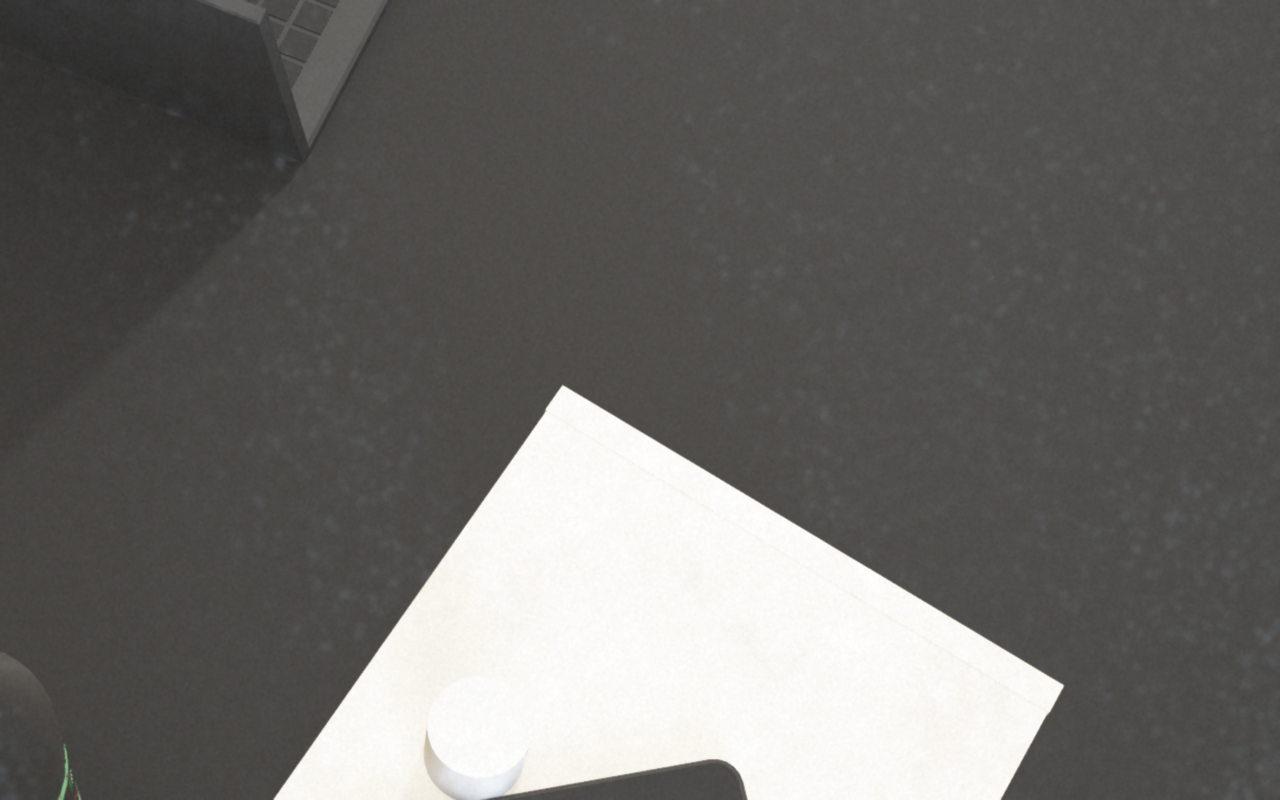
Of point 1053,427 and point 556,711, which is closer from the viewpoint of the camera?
point 556,711

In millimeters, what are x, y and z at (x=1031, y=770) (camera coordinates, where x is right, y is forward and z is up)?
(186, 1132, -176)

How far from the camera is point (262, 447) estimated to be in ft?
3.786

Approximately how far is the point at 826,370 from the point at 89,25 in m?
0.400

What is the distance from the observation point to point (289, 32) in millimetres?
1243

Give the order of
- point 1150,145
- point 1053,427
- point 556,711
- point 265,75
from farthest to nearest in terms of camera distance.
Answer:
1. point 1150,145
2. point 1053,427
3. point 265,75
4. point 556,711

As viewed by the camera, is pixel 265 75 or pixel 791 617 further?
pixel 265 75

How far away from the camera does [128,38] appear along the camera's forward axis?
1.127 metres

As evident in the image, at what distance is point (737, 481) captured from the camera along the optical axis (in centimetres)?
117.8

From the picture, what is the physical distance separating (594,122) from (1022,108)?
235mm

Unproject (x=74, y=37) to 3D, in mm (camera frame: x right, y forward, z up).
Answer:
(-276, 1161, 177)

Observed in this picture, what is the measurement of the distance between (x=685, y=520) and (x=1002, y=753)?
0.465 feet

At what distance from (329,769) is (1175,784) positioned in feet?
1.596

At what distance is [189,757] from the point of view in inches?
42.67

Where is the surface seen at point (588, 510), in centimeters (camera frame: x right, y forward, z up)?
(-1.9, 87.3, -4.0)

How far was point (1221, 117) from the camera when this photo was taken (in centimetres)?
131.0

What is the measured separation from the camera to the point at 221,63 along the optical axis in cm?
110.7

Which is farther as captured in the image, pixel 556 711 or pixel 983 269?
pixel 983 269

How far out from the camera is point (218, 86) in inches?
45.08

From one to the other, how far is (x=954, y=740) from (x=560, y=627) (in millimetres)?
147

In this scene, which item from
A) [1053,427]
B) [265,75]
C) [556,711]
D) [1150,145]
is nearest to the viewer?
[556,711]

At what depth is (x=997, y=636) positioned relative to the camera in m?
1.160

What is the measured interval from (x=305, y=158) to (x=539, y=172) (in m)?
0.121
